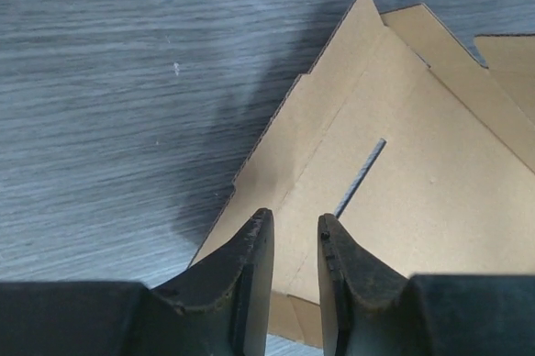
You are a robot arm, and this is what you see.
How far is the cardboard box at (530,162) from my fingertips?
A: 0.164 m
B: 0.102 m

A

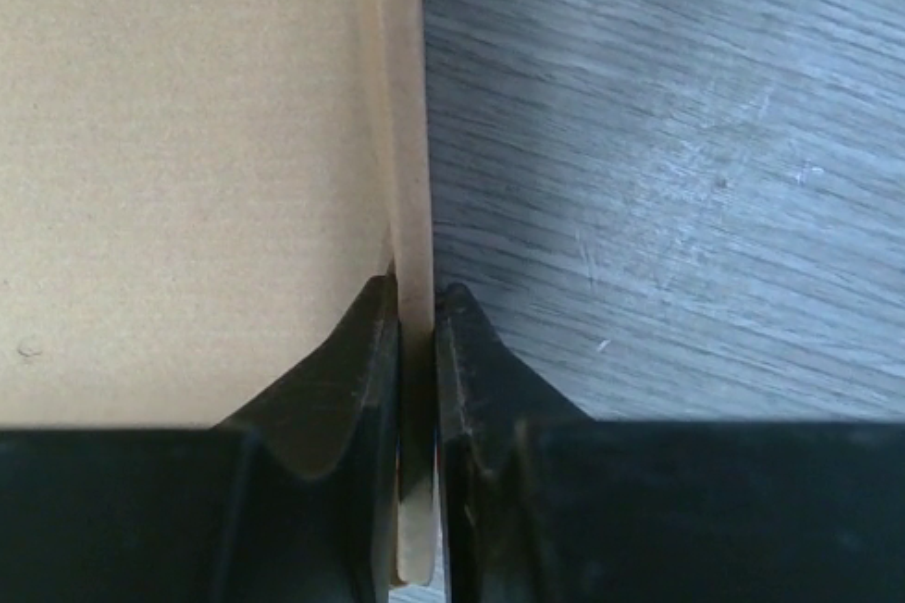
How far is the cardboard box at (45,163) from my fingertips?
A: 0.018 m
B: 0.073 m
C: 0.046 m
D: 0.029 m

B

